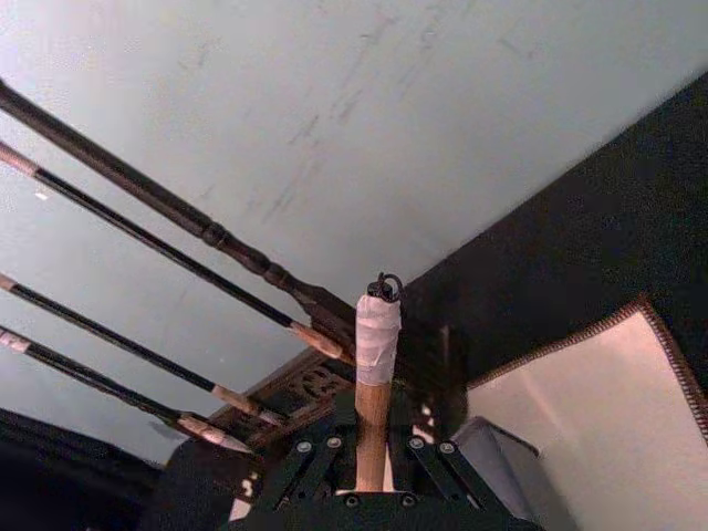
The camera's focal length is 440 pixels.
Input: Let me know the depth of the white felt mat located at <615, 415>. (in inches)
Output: 8.4
